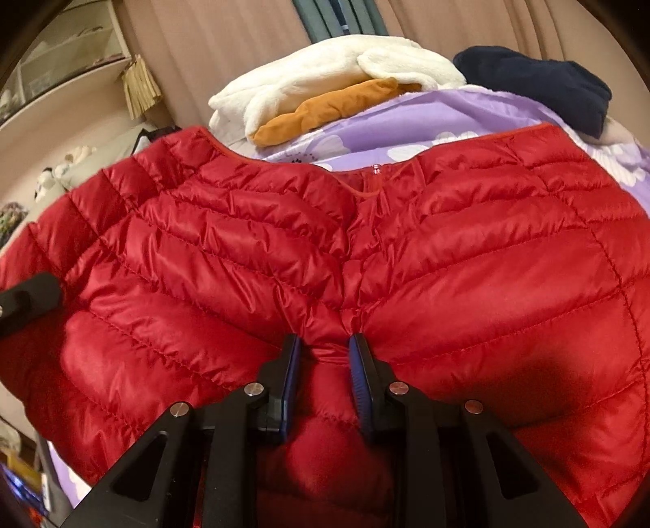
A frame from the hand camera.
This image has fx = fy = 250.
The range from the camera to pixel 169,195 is 14.0 centimetres.
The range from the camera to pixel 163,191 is 14.3 centimetres.
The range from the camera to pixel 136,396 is 7.5 centimetres.
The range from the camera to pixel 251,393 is 7.3 centimetres.
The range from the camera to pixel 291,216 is 13.2 centimetres.
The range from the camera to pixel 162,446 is 4.8 centimetres.
